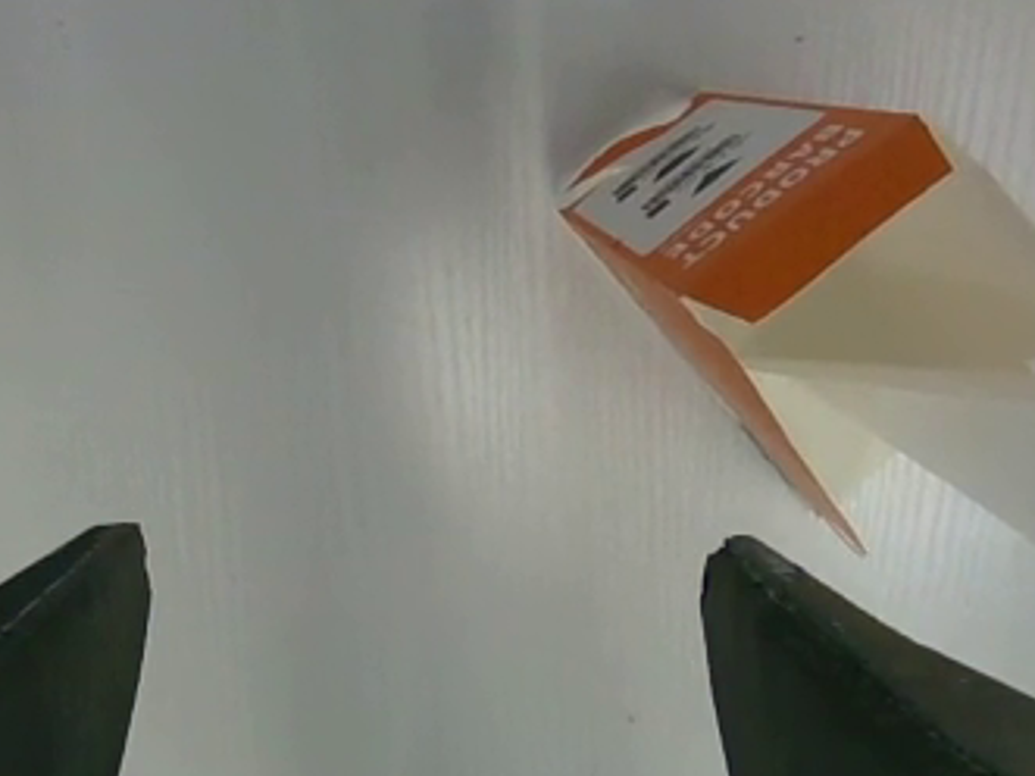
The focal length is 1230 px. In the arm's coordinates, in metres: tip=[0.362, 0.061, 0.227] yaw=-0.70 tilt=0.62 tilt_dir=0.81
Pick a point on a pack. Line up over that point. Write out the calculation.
Pack: at (817, 258)
Where the gripper would land: (396, 299)
Error right in the image ≈ 0.070 m
Error up in the image ≈ 0.029 m
Image right, in the arm's axes = (cos(yaw), sin(yaw)) = (cos(-0.70), sin(-0.70)) = (0.765, -0.644)
Image up, in the arm's axes = (-sin(yaw), cos(yaw)) = (0.644, 0.765)
Move = error right × image right + error up × image up = 0.070 × (0.765, -0.644) + 0.029 × (0.644, 0.765) = (0.072, -0.023) m
Target = tip + move = (0.362, 0.061) + (0.072, -0.023) = (0.434, 0.038) m
Length of the move = √(0.072² + (-0.023)²) = 0.076 m
Lined up to begin with (within 0.02 m)? 0.076 ≥ 0.02, so no
